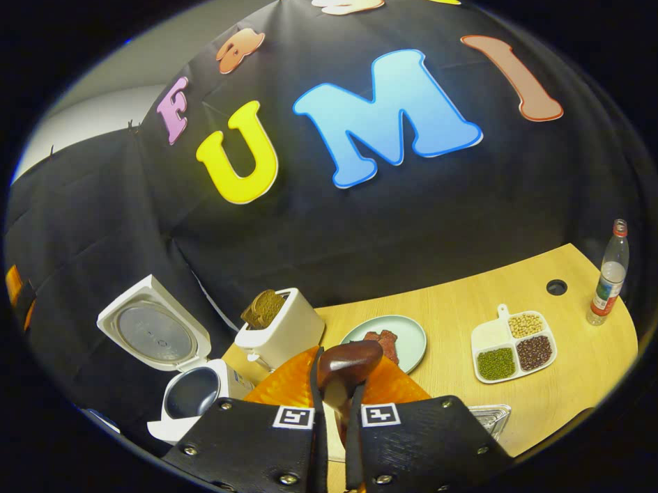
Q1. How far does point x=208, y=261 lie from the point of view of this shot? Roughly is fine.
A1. 82 cm

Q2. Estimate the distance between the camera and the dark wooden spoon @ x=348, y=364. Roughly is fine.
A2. 8 cm

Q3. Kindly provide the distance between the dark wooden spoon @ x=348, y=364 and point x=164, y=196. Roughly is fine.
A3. 107 cm

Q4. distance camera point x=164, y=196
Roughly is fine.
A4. 77 cm

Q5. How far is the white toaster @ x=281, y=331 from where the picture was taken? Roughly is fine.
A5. 43 cm

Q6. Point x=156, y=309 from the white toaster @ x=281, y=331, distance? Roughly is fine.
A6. 27 cm

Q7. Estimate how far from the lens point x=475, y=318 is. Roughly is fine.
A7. 35 cm

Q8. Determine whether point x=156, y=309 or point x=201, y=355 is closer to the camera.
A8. Point x=156, y=309

